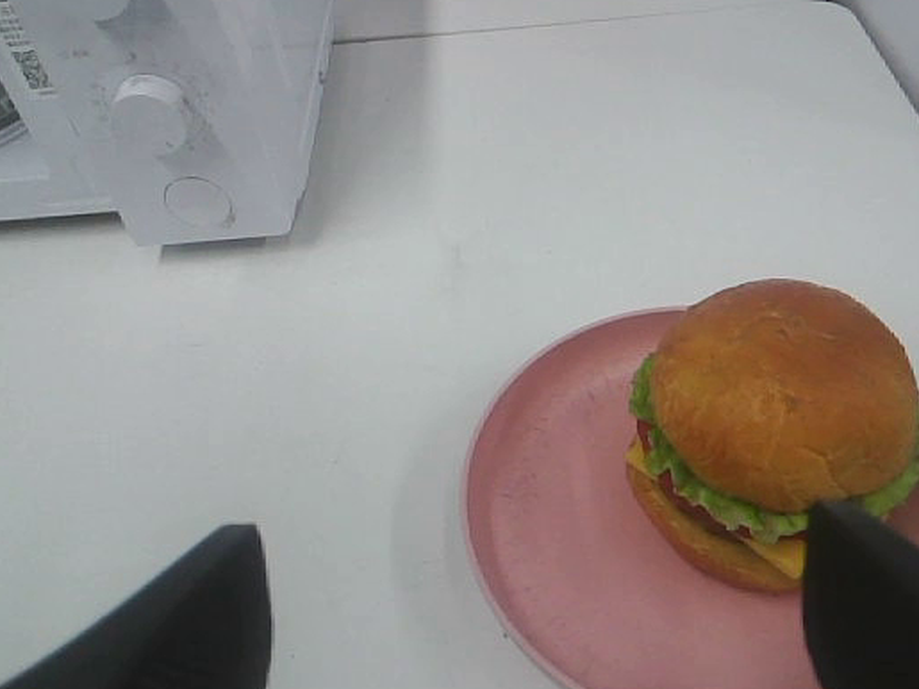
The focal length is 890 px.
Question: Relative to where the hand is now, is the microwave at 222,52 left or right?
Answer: Left

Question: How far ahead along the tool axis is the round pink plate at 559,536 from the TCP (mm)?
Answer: ~240 mm

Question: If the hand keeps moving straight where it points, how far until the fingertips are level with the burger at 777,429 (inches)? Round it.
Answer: ~8 in

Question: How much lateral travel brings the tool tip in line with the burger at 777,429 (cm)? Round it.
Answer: Right by 9 cm

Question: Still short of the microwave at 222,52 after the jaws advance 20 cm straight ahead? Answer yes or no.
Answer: Yes

